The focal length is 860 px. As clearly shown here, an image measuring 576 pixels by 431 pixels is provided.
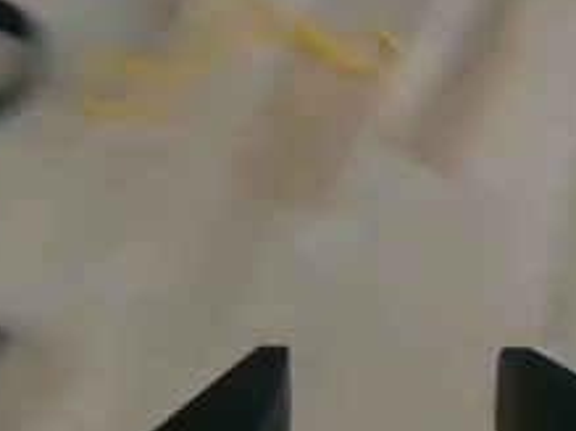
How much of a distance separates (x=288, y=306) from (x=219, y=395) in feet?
0.686

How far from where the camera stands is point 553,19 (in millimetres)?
410

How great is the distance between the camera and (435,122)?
0.357 metres

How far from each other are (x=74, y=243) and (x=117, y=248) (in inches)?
0.54

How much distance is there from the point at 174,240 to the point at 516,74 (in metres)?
0.182

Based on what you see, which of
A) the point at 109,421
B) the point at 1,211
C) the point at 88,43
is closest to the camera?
the point at 109,421

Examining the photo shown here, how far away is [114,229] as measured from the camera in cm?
29.1

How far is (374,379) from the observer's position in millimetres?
295

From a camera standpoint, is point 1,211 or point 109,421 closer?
point 109,421

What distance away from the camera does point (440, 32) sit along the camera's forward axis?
381mm

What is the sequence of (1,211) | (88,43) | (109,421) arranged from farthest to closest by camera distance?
(88,43), (1,211), (109,421)

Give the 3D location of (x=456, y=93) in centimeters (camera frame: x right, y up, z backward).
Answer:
(7.3, 5.2, -36.8)

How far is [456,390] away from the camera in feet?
0.991

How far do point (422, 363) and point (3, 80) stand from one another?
0.177m

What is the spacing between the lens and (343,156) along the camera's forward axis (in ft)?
1.097

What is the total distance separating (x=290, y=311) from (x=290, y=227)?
33 mm

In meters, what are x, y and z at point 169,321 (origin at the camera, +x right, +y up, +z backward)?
(-0.038, -0.035, -0.282)

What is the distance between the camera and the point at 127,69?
0.322 meters

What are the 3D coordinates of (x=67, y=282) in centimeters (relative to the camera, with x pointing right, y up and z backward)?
(-7.0, -2.2, -27.8)

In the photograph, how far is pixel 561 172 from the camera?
36.6 cm

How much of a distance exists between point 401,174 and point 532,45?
0.359ft
